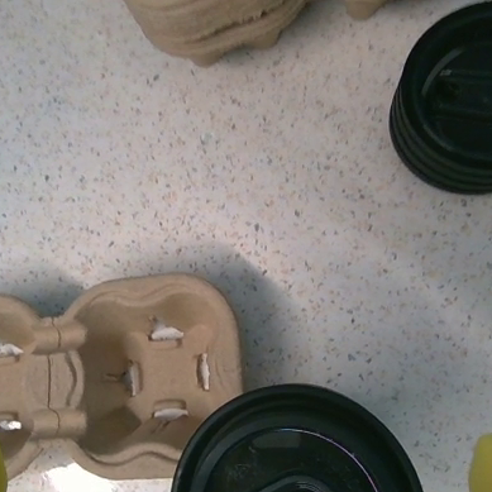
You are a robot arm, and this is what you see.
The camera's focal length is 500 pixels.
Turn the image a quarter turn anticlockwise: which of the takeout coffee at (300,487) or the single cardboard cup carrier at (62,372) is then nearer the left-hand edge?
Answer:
The single cardboard cup carrier.
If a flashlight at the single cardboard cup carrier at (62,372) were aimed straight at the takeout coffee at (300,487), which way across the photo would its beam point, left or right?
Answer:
Right.
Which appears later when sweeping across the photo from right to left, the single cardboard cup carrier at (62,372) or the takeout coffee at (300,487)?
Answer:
The single cardboard cup carrier.
